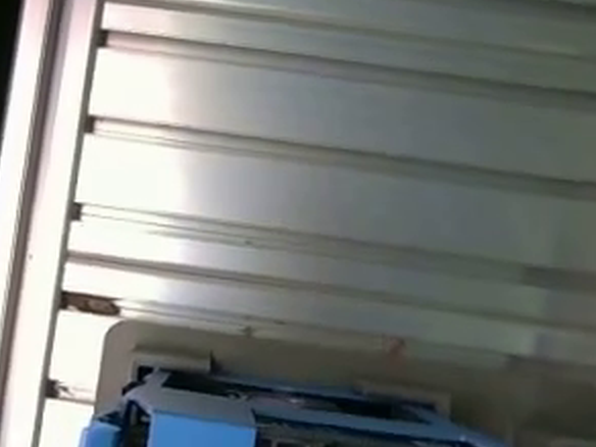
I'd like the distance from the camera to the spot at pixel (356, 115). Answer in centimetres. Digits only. 36.7
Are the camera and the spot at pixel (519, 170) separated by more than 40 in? no
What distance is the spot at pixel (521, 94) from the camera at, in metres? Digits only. 0.376
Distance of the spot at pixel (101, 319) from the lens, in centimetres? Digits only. 34.9
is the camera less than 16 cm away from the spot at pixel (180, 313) no
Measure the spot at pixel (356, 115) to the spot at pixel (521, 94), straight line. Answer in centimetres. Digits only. 7.4
